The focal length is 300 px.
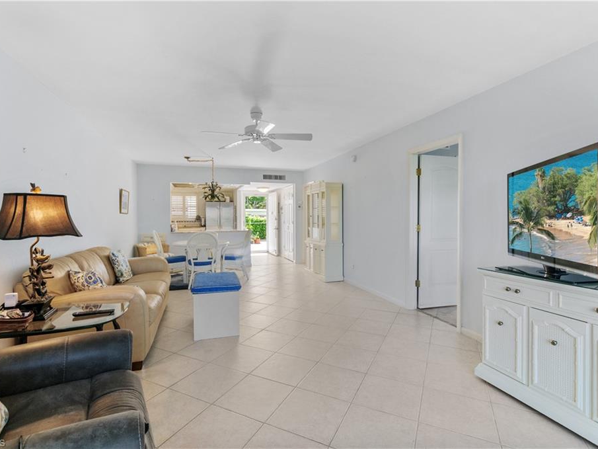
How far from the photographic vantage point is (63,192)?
318cm

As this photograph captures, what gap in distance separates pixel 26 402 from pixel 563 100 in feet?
12.8

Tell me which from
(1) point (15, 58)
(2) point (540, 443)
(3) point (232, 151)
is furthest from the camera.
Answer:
(3) point (232, 151)

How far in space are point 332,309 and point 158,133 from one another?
3.61 meters

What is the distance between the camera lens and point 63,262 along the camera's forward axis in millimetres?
2816

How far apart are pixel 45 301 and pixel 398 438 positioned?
97.1 inches

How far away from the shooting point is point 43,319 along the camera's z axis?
6.28 ft

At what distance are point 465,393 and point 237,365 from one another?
5.95 feet

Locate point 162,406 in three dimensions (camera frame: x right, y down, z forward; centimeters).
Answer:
(-94, 125, 204)

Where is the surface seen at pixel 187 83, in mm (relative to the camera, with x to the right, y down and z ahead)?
(-1026, -1299, 2750)

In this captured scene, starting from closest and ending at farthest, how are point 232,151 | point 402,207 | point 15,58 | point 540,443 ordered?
point 540,443 → point 15,58 → point 402,207 → point 232,151

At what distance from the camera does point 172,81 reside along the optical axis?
2.71 m

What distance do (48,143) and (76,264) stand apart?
1.21m

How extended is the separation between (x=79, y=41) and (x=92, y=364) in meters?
2.15

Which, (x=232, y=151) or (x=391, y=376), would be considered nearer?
(x=391, y=376)

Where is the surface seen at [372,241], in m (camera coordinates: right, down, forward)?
(1.24, 0.29, 5.04)

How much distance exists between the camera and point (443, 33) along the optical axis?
2.02 m

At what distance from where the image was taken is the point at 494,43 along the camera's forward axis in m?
2.16

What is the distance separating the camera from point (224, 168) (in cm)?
749

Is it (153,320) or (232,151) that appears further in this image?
(232,151)

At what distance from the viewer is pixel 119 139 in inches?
186

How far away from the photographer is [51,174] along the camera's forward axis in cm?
294

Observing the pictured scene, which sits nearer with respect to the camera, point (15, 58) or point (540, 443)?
point (540, 443)
